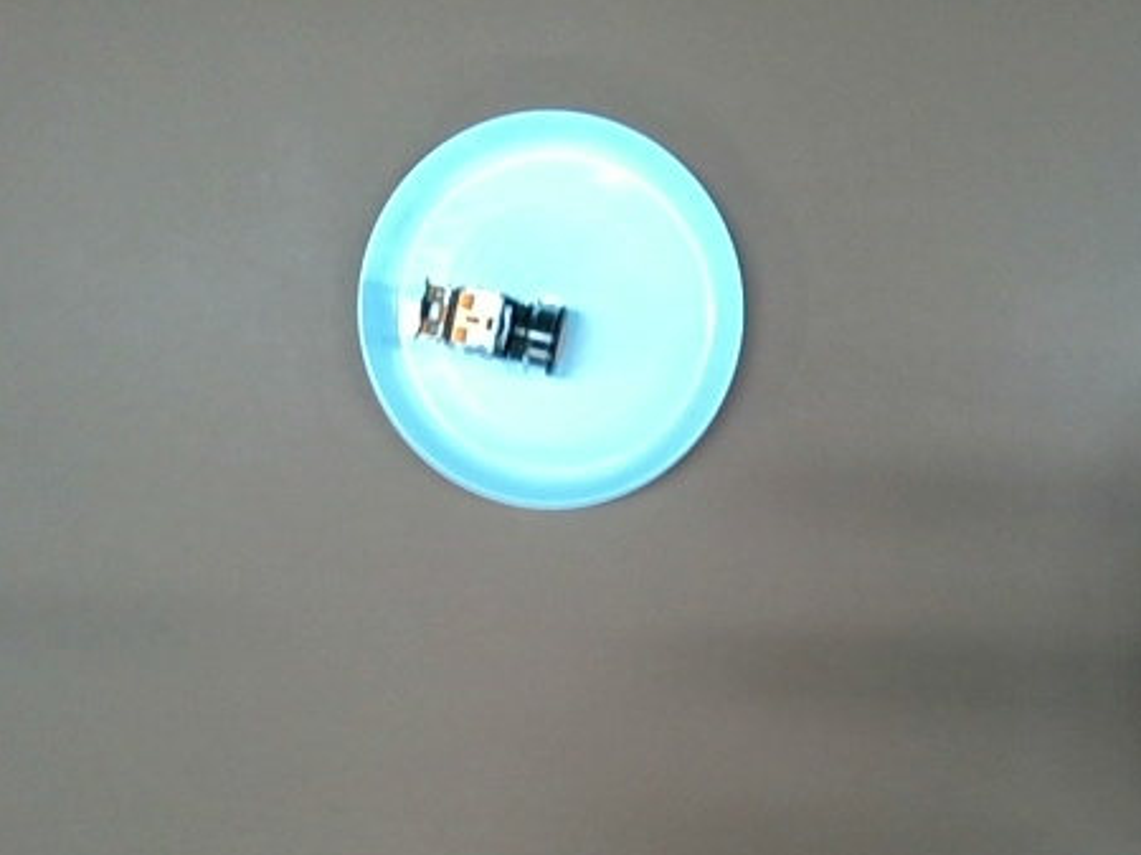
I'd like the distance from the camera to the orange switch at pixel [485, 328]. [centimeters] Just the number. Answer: 45.2
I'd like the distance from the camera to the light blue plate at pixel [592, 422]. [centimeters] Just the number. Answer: 48.9
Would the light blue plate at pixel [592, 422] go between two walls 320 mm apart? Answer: Yes
